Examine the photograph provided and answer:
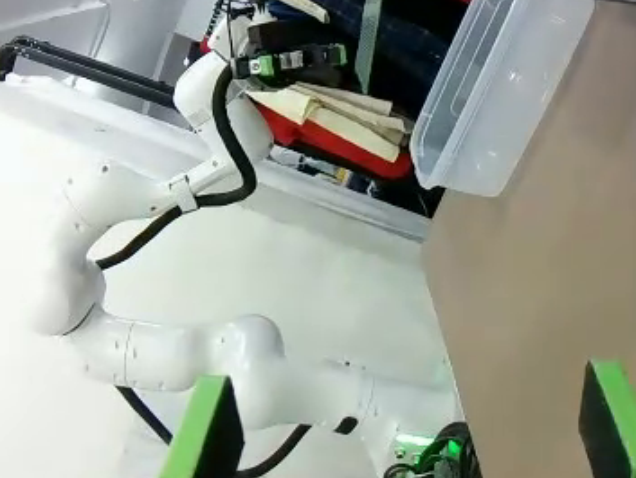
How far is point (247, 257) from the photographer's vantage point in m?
2.10

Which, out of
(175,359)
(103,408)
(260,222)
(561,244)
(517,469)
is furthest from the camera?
(103,408)

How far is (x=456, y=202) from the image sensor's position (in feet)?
3.24

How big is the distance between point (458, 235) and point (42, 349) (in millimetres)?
1876

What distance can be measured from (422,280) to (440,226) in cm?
114.3

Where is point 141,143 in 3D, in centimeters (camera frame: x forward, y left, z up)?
(217.3, 61.4, 32.0)

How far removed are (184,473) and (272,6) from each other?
1992 mm

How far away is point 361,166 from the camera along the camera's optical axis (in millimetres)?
2278

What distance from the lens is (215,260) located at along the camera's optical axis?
2109mm

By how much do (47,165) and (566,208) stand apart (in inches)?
70.03

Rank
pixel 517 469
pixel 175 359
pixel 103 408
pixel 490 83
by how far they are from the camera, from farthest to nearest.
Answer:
pixel 103 408, pixel 175 359, pixel 490 83, pixel 517 469

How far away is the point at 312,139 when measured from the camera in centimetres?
220.0

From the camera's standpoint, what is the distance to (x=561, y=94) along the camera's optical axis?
72.3 cm

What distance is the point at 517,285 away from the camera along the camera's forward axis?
2.236 feet

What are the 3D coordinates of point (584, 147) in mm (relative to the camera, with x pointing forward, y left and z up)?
(627, -274, 94)

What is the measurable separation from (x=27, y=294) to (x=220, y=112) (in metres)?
0.43

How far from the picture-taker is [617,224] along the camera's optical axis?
52.6 centimetres

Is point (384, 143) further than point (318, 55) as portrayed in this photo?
Yes

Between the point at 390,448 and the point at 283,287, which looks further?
the point at 283,287

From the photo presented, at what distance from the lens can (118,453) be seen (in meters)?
2.46

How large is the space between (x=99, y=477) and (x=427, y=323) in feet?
5.00

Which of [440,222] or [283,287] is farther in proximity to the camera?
[283,287]

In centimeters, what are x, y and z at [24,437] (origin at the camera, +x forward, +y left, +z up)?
(247.2, 125.0, -83.8)
